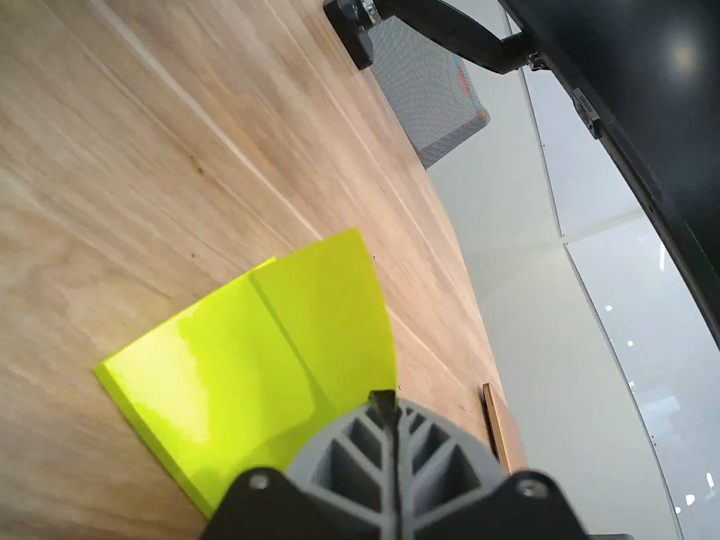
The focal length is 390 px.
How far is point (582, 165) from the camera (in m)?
2.520
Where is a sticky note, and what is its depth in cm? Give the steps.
Location: (225, 390)
Endpoints: (146, 444), (381, 295)
Size in the image = √((381 − 146)² + (444 − 295)²) = 278 px
Physical size ≈ 7.8 cm
Depth = focal length × physical size ÷ size in the image = 390 × 7.8 ÷ 278 = 10.9 cm
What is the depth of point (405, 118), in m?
1.145
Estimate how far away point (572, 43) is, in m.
0.362
